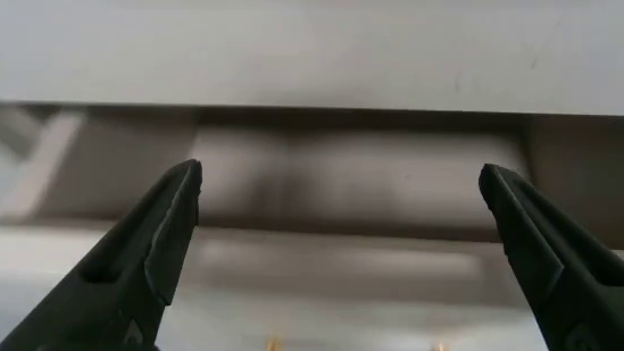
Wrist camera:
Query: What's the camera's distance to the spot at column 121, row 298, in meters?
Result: 0.073 m from the camera.
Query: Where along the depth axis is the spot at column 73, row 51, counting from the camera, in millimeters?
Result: Its depth is about 142 mm.
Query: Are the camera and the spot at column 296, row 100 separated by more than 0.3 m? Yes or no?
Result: No
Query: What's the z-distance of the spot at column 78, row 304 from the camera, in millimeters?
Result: It's 70 mm away.
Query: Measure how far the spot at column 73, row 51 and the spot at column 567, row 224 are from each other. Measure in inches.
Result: I get 6.8 in.
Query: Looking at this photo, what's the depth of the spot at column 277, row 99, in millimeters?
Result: Close to 154 mm.
